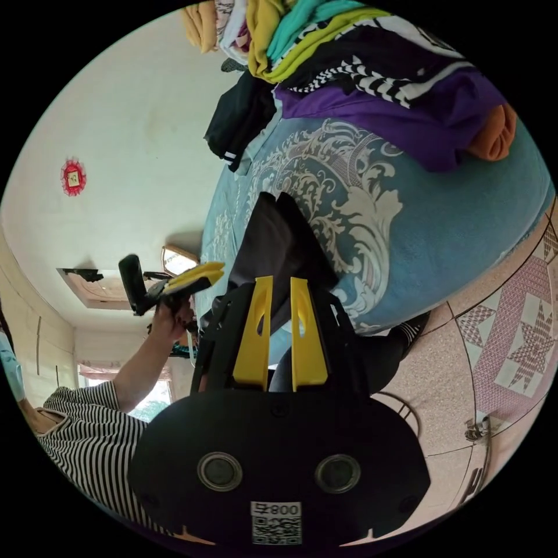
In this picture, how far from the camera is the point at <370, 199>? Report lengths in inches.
6.8
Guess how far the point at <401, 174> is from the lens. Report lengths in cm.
13.3
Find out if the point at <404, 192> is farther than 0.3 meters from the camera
No.
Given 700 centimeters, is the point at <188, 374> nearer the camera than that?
Yes.
